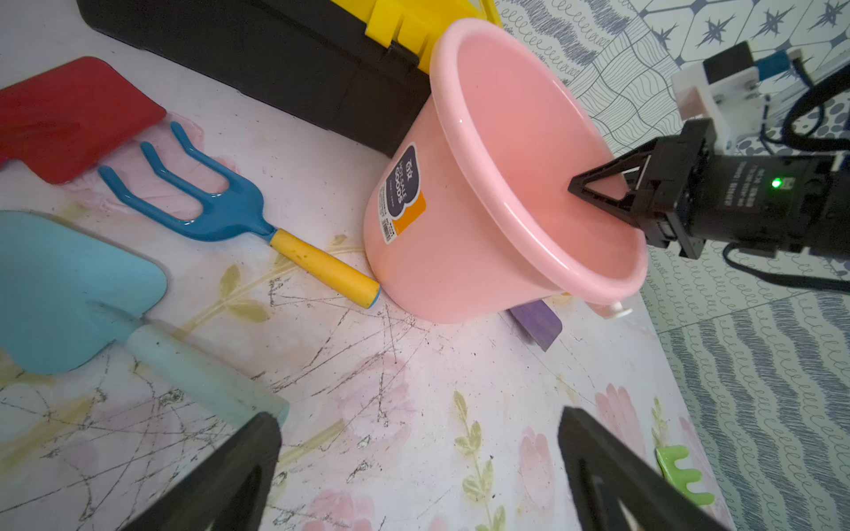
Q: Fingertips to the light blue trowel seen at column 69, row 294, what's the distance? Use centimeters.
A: 23 centimeters.
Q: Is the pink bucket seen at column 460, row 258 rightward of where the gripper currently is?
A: Yes.
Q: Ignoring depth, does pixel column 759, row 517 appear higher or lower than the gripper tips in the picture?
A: Lower.
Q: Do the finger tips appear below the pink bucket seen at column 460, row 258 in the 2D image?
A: Yes.
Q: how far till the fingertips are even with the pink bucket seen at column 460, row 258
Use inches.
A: 5 inches.
